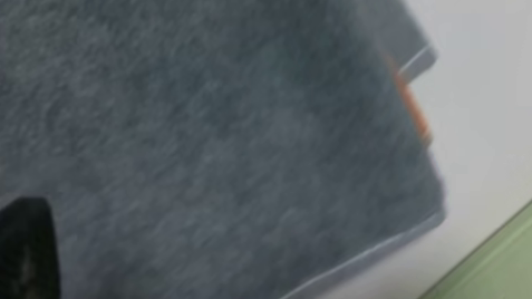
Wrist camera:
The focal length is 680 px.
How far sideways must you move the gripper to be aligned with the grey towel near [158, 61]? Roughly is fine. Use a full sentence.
Compared with the fingertips, the grey towel near [158, 61] sits off to the side by 41 mm left.
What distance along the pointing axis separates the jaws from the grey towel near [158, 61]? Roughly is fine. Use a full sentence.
The approach-axis offset between the TCP and the grey towel near [158, 61] is 94 mm.
